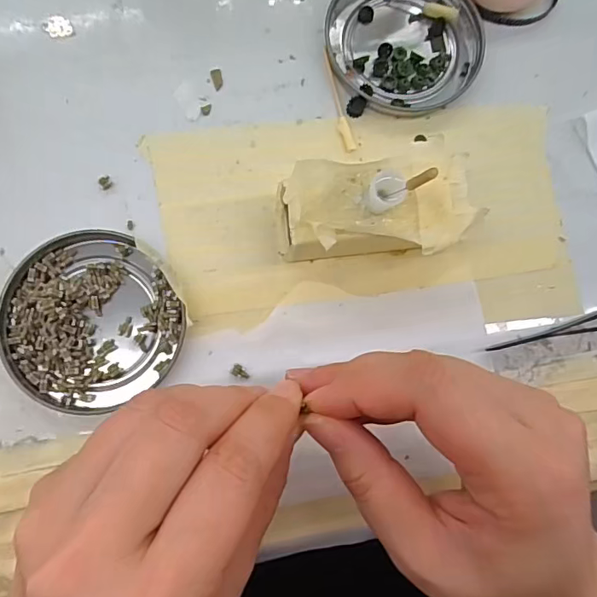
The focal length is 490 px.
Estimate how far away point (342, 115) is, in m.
0.24
